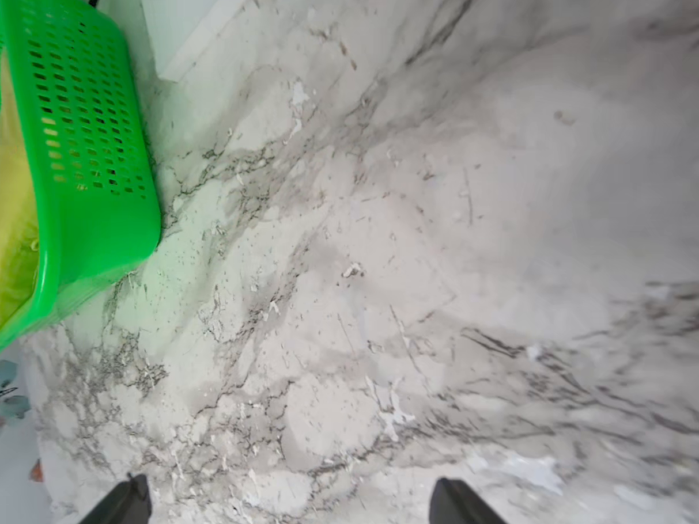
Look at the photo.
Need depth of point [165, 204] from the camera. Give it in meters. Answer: Its depth is about 0.294 m.
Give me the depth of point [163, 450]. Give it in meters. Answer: About 0.325 m.
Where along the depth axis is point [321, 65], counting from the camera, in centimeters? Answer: It's 20.2 cm away.
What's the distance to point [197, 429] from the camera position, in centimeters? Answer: Looks like 28.9 cm.
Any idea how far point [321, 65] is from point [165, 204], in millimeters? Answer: approx 169 mm
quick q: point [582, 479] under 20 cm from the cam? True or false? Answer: True.
